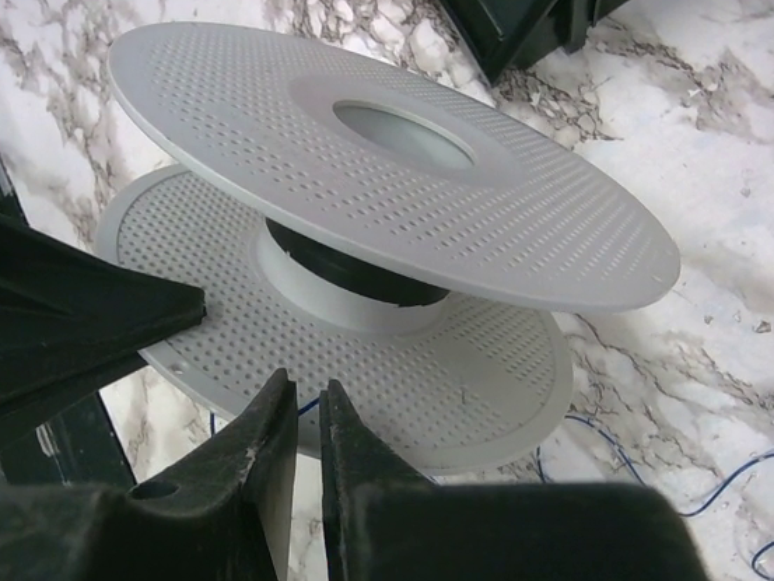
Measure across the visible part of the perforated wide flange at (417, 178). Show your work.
Actual size: about 17.4 cm
Endpoints: (110, 54), (672, 282)
Apparent size = sqrt((672 - 110)^2 + (282 - 54)^2) = 606 px
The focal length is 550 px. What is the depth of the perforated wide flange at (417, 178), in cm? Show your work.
Distance = focal length * actual size / apparent size = 550 * 17.4 / 606 = 15.8 cm
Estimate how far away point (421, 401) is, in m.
0.17
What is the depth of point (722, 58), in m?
0.31
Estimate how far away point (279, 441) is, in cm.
11.8
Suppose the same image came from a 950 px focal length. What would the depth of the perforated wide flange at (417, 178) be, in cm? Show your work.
Distance = focal length * actual size / apparent size = 950 * 17.4 / 606 = 27.3 cm
